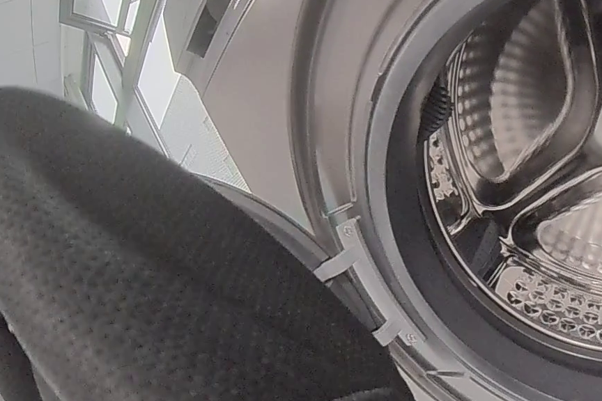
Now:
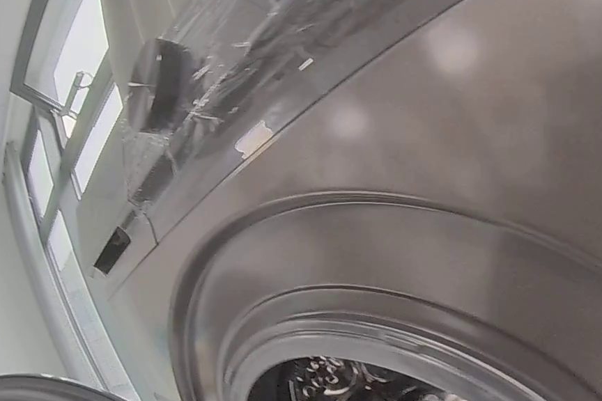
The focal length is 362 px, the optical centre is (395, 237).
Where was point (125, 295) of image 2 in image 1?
[230, 60]
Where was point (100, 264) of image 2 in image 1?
[197, 42]
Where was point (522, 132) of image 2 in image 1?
out of view
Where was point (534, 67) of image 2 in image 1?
out of view
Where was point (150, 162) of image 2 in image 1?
out of view
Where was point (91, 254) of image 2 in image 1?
[185, 35]
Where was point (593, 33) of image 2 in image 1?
out of view
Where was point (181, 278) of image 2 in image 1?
out of view
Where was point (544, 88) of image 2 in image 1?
out of view
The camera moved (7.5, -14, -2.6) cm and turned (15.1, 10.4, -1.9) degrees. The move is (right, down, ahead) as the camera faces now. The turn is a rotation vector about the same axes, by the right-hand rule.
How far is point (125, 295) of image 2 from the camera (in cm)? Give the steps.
Match in image 1: (230, 60)
Lens distortion: too large to triangulate
Estimated depth ≈ 30.5 cm
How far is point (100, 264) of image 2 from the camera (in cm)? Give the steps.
Match in image 1: (197, 42)
Lens distortion: too large to triangulate
Estimated depth ≈ 30.9 cm
